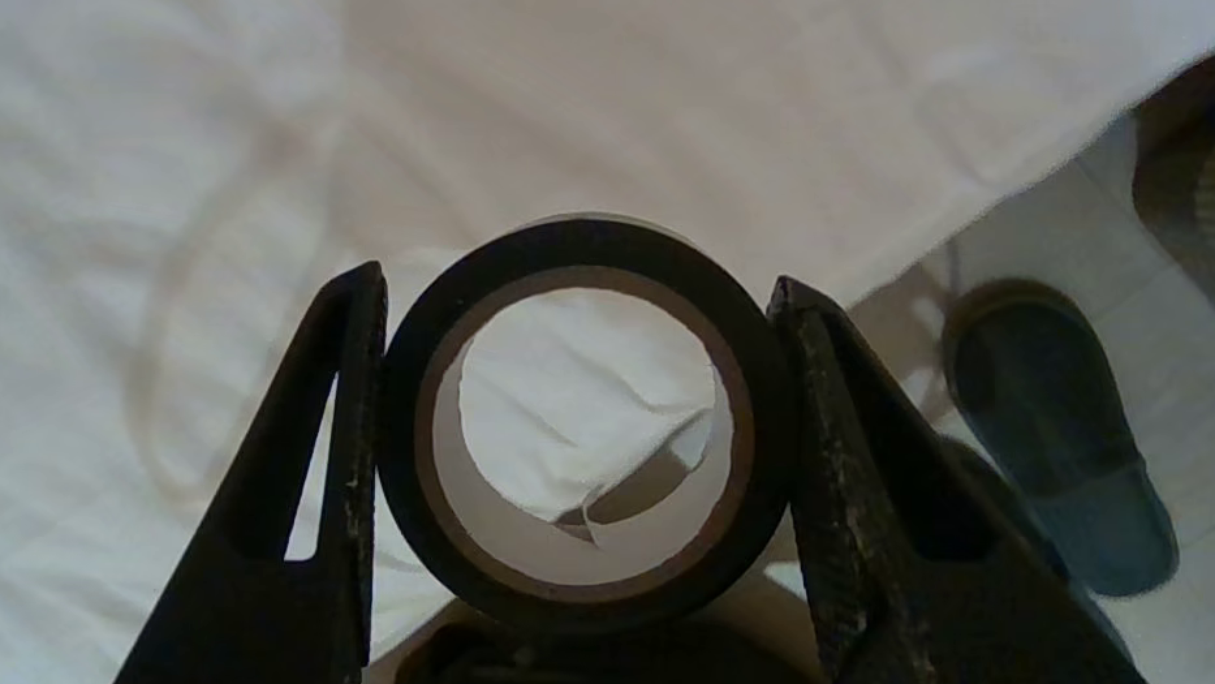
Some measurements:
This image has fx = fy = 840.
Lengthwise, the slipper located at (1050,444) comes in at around 256 mm.
